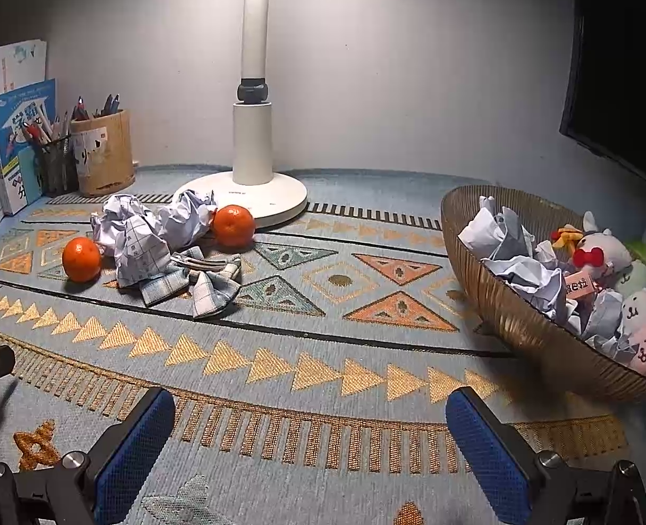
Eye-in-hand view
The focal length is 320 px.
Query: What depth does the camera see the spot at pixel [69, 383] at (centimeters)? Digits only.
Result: 14.6
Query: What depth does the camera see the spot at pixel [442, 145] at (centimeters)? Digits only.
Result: 41.3
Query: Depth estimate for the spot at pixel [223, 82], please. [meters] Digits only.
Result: 0.392
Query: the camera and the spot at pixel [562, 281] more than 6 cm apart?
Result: Yes
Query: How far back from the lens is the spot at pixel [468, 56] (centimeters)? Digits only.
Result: 34.0
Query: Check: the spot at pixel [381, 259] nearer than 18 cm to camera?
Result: No
